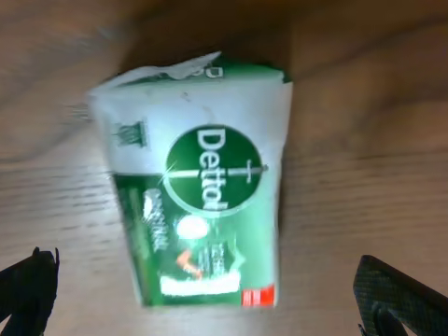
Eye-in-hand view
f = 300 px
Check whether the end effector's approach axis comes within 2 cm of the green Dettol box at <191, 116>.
Nope
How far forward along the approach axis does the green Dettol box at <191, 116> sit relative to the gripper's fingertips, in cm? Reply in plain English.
The along-axis distance from the fingertips to the green Dettol box at <191, 116> works out to 0.6 cm.
